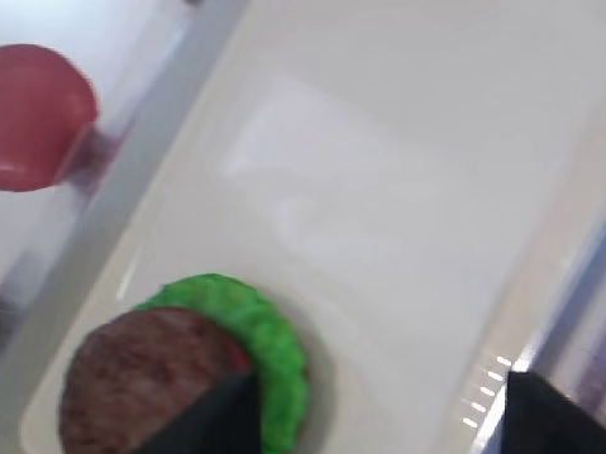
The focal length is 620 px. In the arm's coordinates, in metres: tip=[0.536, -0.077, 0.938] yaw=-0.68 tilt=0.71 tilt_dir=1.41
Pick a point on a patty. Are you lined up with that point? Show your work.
Patty: pixel (141, 367)
Going straight down, the gripper lands at: (517, 418)
Offset right in the image ≈ -0.145 m
Offset up in the image ≈ 0.020 m
Image right, in the arm's axes = (cos(yaw), sin(yaw)) = (cos(-0.68), sin(-0.68)) = (0.778, -0.629)
Image up, in the arm's axes = (-sin(yaw), cos(yaw)) = (0.629, 0.778)
Move = offset right × image right + offset up × image up = -0.145 × (0.778, -0.629) + 0.020 × (0.629, 0.778) = (-0.100, 0.107) m
New position = tip + move = (0.536, -0.077) + (-0.100, 0.107) = (0.436, 0.030) m
Distance to move = √((-0.100)² + 0.107²) = 0.146 m
Lined up (within 0.02 m)? 0.146 ≥ 0.02, so no
